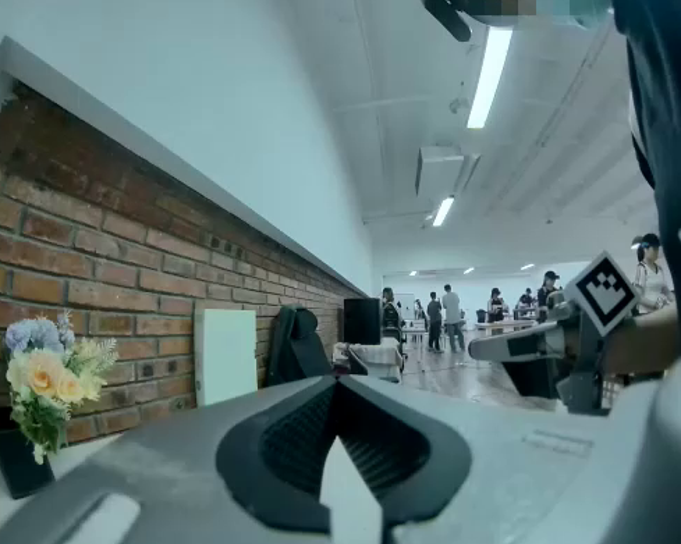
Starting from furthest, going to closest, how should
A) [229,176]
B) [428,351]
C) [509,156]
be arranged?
[428,351] > [509,156] > [229,176]

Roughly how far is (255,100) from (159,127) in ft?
1.599

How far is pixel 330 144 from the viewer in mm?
1762

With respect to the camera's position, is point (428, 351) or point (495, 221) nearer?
point (495, 221)

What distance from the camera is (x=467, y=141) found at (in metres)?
2.158

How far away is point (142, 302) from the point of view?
404 millimetres

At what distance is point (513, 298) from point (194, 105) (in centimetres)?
627.0

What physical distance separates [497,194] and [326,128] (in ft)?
11.580

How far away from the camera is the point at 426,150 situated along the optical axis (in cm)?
231.2

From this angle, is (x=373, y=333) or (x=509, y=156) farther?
(x=509, y=156)

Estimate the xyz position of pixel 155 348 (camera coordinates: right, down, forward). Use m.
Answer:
(-0.485, 0.205, 0.421)

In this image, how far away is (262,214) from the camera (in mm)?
725

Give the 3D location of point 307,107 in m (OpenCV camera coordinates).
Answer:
(-0.212, -1.095, 1.167)

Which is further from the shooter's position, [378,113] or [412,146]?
[412,146]

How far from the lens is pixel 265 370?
2.980 ft

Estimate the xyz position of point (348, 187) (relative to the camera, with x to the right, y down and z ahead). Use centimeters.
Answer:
(11.4, -109.4, 257.9)

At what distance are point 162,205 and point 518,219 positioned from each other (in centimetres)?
608.3

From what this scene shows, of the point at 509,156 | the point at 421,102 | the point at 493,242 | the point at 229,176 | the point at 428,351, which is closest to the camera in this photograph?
the point at 229,176

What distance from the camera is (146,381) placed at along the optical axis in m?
0.377

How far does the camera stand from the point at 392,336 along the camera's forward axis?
3347mm

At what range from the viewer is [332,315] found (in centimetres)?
206.3

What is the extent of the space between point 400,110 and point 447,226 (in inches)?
130.03

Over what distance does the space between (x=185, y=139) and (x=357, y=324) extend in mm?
2018
